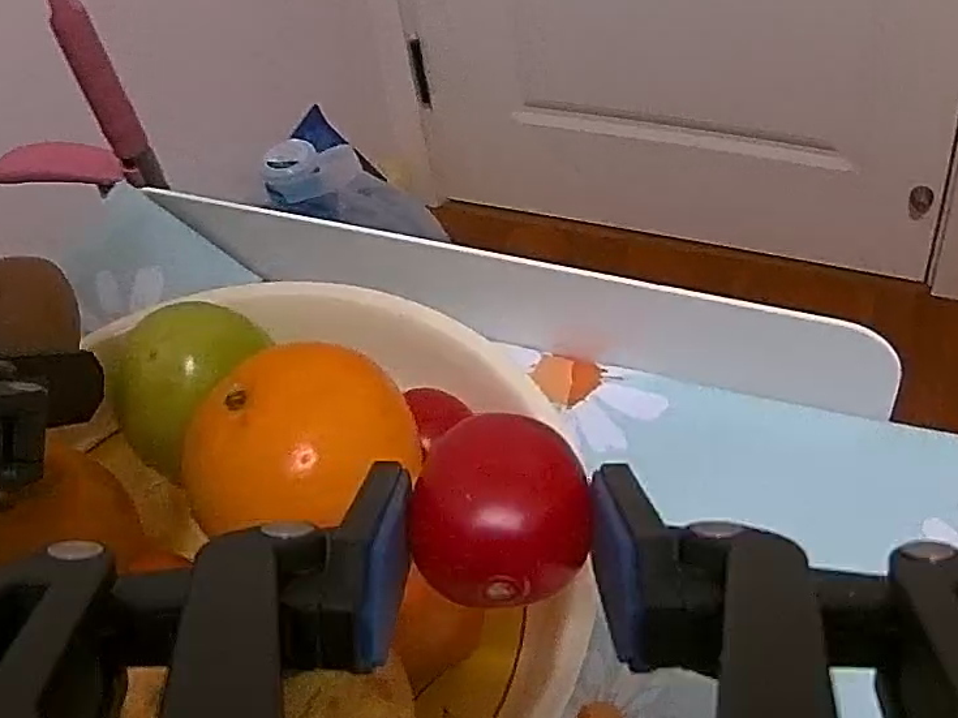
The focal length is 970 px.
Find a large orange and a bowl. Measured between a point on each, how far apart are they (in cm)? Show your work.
Large orange: at (288, 434), depth ≈ 21.4 cm
Bowl: at (542, 640), depth ≈ 21.8 cm
Difference in the image plane ≈ 7.7 cm
Depth difference = 21.8 − 21.4 = 0.4 cm
Straight-line distance = √(difference in the image plane² + depth difference²) = √(7.7² + 0.4²) = 7.7 cm
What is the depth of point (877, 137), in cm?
118.6
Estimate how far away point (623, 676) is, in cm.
23.1
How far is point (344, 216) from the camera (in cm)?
92.4
